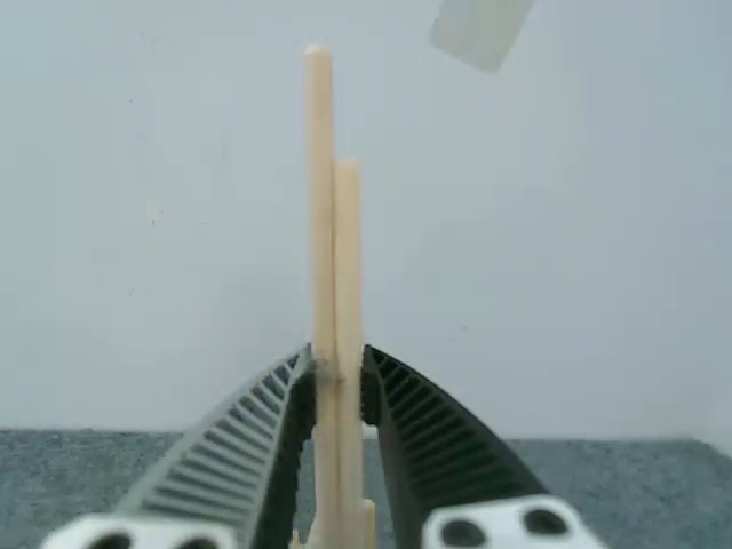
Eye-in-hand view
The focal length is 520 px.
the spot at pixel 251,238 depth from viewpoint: 0.358 m
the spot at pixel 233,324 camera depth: 0.387 m
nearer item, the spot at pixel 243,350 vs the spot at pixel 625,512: The spot at pixel 243,350
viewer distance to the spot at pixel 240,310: 0.383 m
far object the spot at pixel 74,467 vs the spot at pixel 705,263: The spot at pixel 705,263
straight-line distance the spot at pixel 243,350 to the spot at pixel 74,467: 0.142 m
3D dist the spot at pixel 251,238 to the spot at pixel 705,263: 0.435 m
